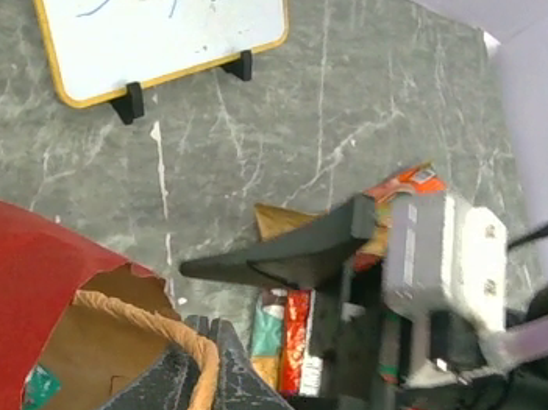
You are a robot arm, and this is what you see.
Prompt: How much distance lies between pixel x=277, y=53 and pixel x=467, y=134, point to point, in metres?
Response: Approximately 0.336 metres.

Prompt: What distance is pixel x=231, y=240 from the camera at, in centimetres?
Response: Approximately 59.2 centimetres.

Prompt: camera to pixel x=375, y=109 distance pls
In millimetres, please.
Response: Approximately 795 millimetres.

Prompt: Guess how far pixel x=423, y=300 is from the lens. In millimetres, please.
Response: Approximately 203 millimetres.

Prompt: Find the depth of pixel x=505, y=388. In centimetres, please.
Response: Approximately 27.4 centimetres.

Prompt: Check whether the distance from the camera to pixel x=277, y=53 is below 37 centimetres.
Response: No.

